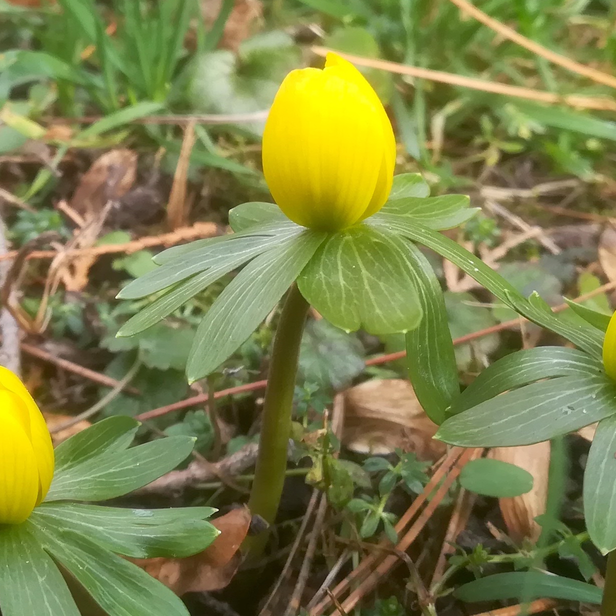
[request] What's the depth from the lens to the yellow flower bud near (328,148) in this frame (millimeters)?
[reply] roughly 120 millimeters
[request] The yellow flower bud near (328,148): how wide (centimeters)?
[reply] roughly 1.4 centimeters
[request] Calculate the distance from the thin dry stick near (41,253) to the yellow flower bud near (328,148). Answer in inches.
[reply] roughly 3.1 inches
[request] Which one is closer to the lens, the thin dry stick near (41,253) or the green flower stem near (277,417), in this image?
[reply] the green flower stem
